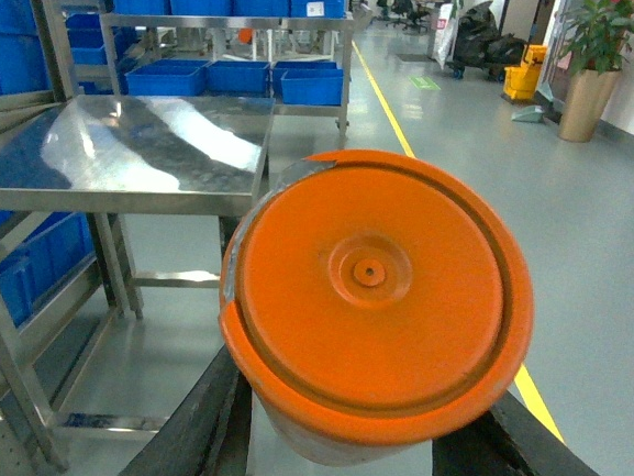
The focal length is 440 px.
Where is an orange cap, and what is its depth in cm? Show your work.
Position in the image: (376, 321)
Edge pixels: (255, 217), (505, 390)
Apparent size = sqrt((505 - 255)^2 + (390 - 217)^2) = 304 px
Physical size ≈ 4.4 cm
Depth = focal length * physical size / apparent size = 440 * 4.4 / 304 = 6.4 cm
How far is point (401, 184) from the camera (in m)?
0.07
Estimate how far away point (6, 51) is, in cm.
101.5
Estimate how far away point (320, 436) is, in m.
0.06
